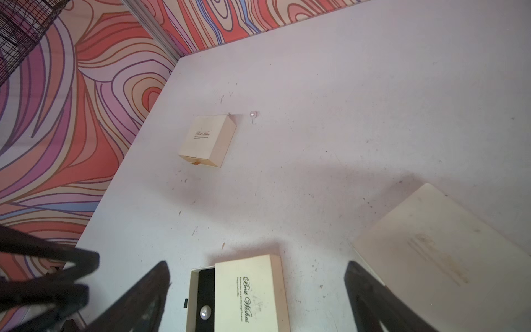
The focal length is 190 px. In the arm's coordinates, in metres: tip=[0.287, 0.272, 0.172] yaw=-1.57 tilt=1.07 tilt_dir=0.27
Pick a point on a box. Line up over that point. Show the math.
Box: pixel (209, 136)
Spot straight below the gripper: (315, 281)
Error right in the image ≈ -0.162 m
Error up in the image ≈ 0.227 m
Image right, in the arm's axes = (cos(yaw), sin(yaw)) = (cos(-1.57), sin(-1.57)) = (0.001, -1.000)
Image up, in the arm's axes = (-sin(yaw), cos(yaw)) = (1.000, 0.001)
Move = error right × image right + error up × image up = -0.162 × (0.001, -1.000) + 0.227 × (1.000, 0.001) = (0.227, 0.162) m
New position = tip + move = (0.287, 0.272) + (0.227, 0.162) = (0.514, 0.434) m
Distance to move = √(0.227² + 0.162²) = 0.279 m
Lined up before the move (within 0.02 m)? 0.279 ≥ 0.02, so no
